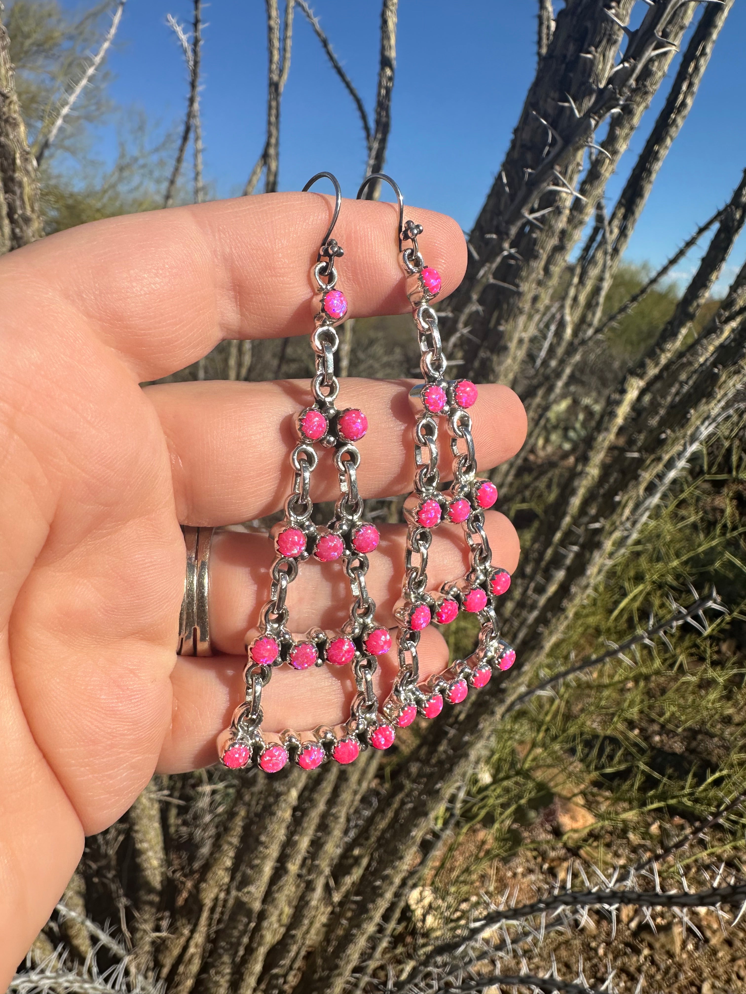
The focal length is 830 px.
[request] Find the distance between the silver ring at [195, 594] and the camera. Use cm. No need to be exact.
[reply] 13 cm
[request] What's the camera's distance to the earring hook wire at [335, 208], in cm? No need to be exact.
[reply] 12 cm
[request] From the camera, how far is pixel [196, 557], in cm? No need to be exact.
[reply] 13 cm
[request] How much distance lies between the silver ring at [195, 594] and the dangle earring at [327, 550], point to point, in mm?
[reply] 25 mm
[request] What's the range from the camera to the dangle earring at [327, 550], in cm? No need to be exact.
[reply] 12 cm
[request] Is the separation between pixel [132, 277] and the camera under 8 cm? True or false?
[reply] false
